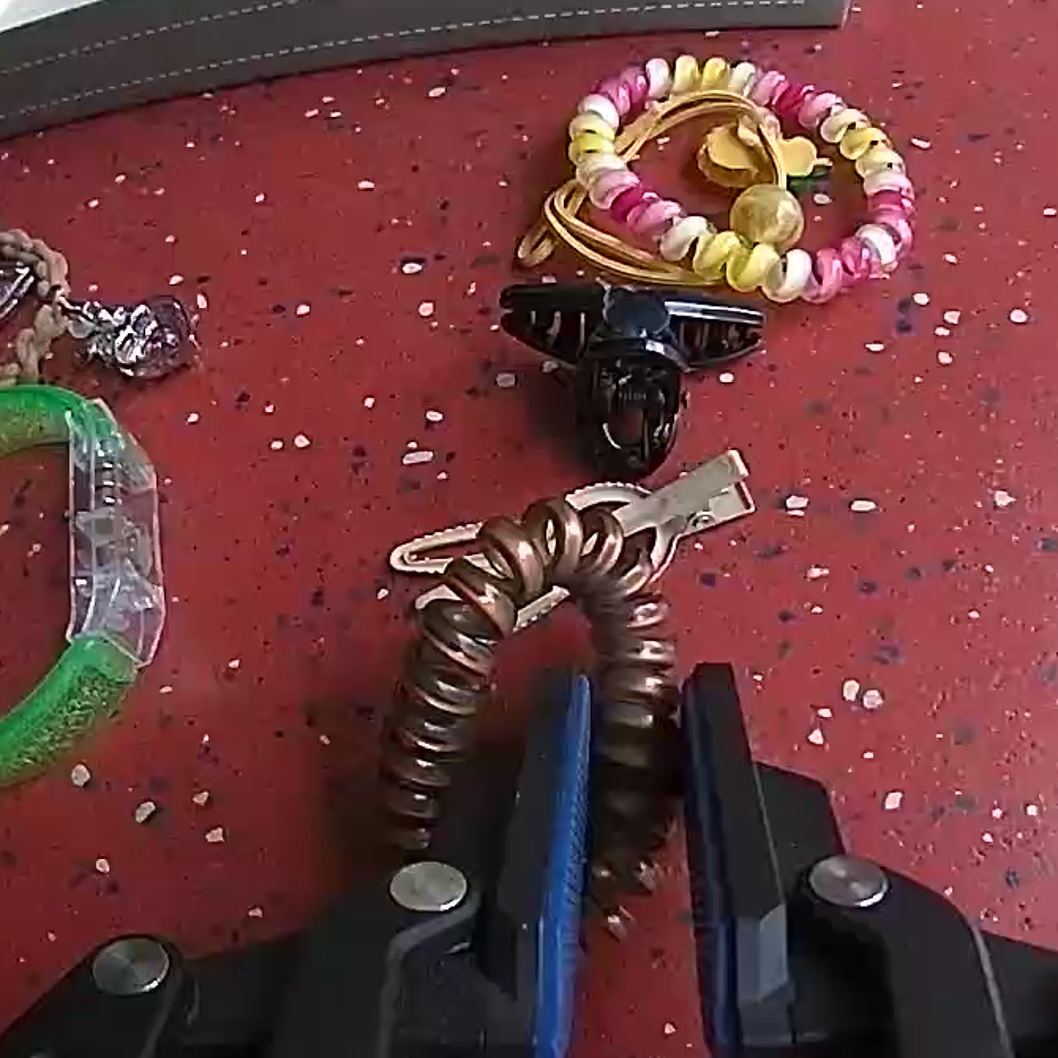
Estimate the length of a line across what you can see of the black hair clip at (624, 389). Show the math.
Real size ≈ 2.9 cm
Opposite edges: (617, 476), (634, 289)
Size in pixels = √((634 − 617)² + (476 − 289)²) = 188 px
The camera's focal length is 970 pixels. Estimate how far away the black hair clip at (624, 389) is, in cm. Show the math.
Distance from the camera = focal length × real size ÷ size in pixels = 970 × 2.9 ÷ 188 = 15.0 cm
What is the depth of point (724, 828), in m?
0.082
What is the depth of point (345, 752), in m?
0.132
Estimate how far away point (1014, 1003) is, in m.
0.063
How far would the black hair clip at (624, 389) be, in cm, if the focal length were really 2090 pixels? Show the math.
Distance from the camera = focal length × real size ÷ size in pixels = 2090 × 2.9 ÷ 188 = 32.2 cm
